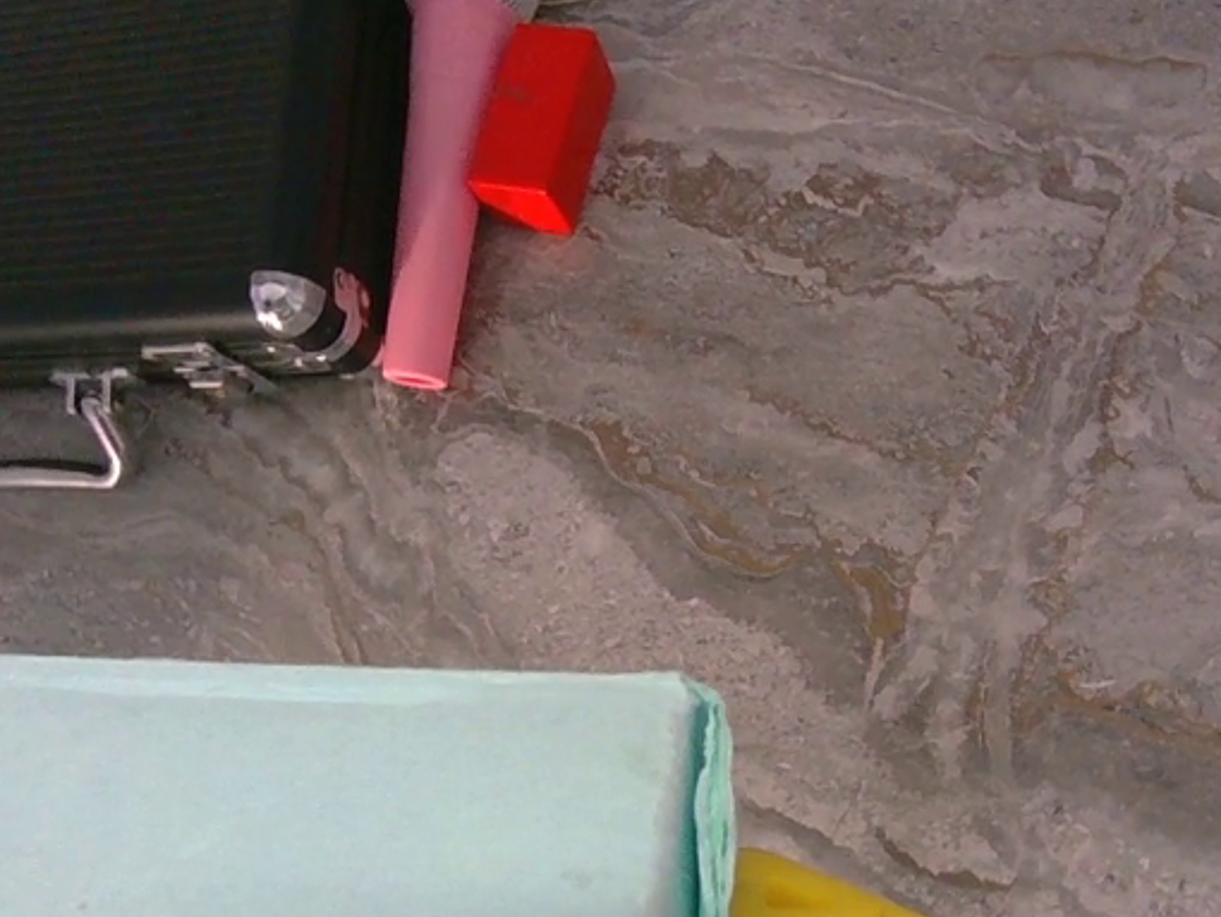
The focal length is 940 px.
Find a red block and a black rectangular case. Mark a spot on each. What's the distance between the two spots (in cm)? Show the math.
Red block: pixel (539, 125), depth ≈ 30.6 cm
Black rectangular case: pixel (123, 144), depth ≈ 29.6 cm
Offset in the image plane ≈ 13.3 cm
Depth offset = 30.6 − 29.6 = 1.0 cm
Distance = √(offset in the image plane² + depth offset²) = √(13.3² + 1.0²) = 13.3 cm
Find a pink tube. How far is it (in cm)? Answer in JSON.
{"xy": [436, 192], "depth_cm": 31.2}
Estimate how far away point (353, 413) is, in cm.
33.7
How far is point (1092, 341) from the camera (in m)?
0.288
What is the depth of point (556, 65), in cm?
30.8
